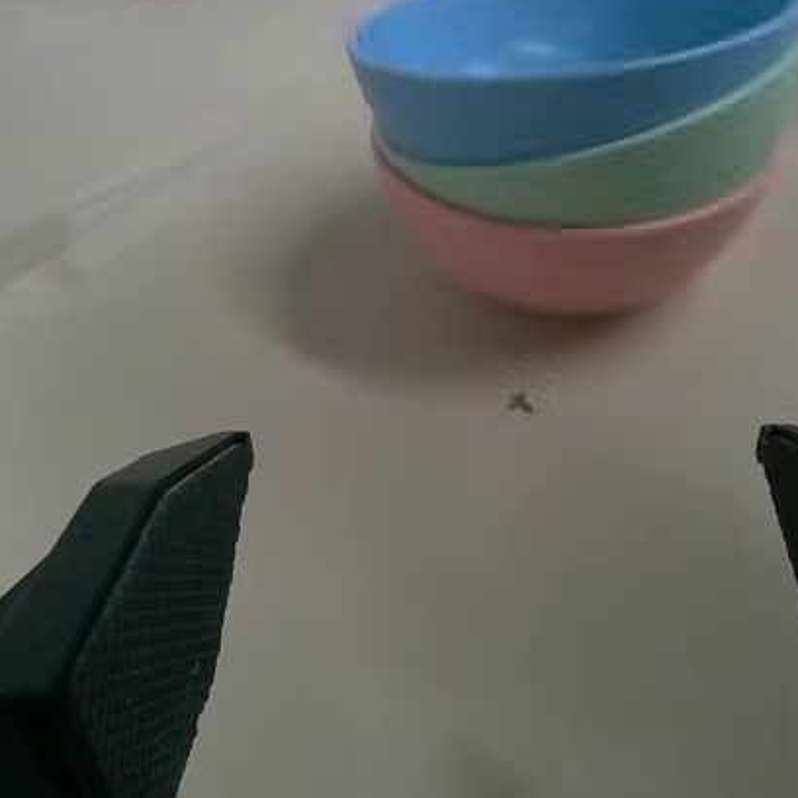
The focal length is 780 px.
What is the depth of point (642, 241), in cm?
22.3
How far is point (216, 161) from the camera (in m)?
0.394
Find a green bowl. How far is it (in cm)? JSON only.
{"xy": [656, 175], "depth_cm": 21.0}
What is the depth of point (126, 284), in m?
0.329
